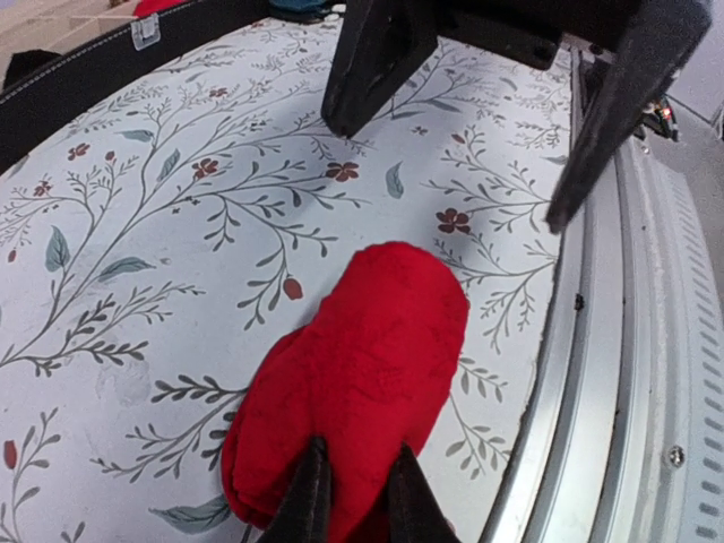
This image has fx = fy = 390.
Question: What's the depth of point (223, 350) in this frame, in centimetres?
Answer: 13.0 centimetres.

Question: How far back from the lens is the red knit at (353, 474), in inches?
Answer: 3.1 inches.

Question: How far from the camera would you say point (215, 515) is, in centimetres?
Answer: 9.5 centimetres.

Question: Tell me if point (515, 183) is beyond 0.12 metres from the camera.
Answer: Yes.

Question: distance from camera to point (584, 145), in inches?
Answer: 3.1 inches.

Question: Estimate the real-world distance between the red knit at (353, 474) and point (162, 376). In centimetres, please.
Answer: 8.1 centimetres.

